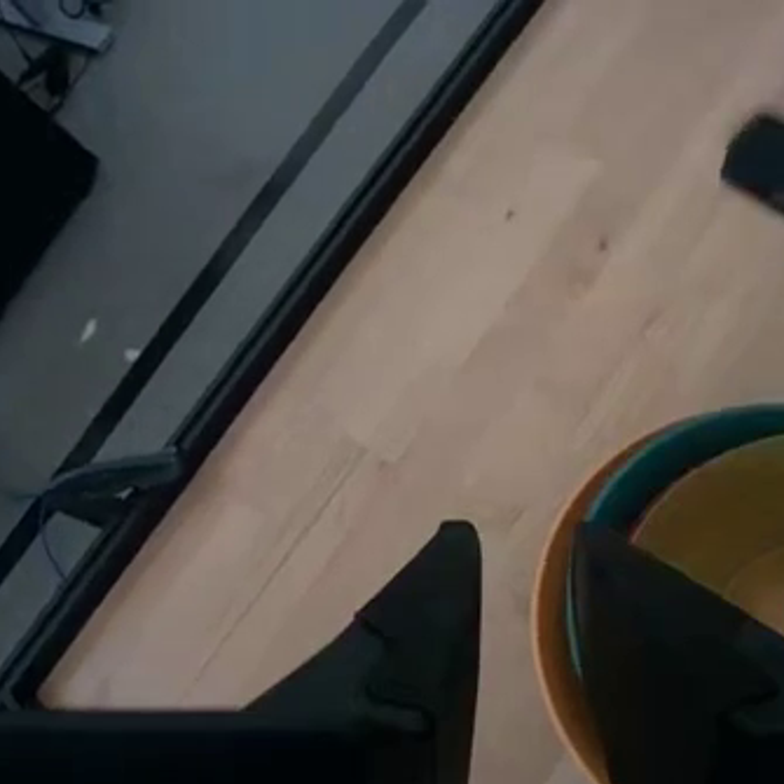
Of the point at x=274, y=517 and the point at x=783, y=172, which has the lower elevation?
The point at x=274, y=517.

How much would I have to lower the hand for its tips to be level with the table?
Approx. 28.6 centimetres.

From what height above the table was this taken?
Approx. 39.1 centimetres.

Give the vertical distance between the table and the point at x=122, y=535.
Approx. 1.6 centimetres.

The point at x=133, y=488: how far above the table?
Approx. 2.5 centimetres.

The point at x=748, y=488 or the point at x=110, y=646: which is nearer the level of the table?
The point at x=110, y=646.

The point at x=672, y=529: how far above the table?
Approx. 9.2 centimetres.

